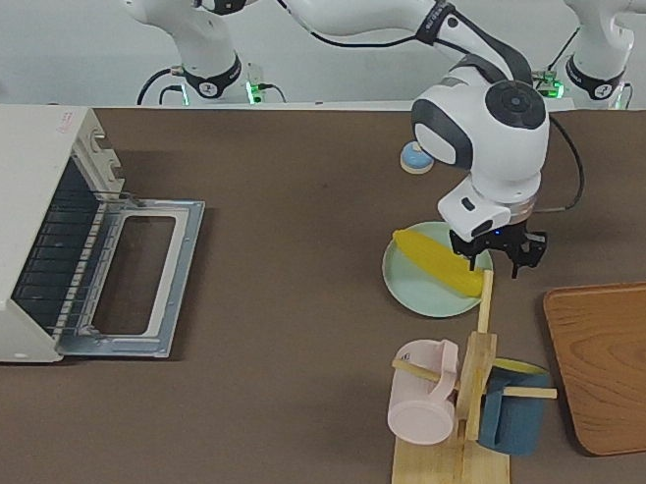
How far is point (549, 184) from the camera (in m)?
1.14
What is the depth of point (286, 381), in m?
0.91
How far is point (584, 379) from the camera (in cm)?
90.6
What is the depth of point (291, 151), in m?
1.17
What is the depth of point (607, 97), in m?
1.33
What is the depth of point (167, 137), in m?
1.19
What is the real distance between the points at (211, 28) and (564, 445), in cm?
98.8
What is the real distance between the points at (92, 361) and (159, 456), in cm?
18.9
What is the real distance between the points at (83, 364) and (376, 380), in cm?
44.4
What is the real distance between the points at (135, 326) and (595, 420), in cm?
71.4
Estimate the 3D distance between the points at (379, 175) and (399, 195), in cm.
6.0
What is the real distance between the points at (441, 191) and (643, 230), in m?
0.37
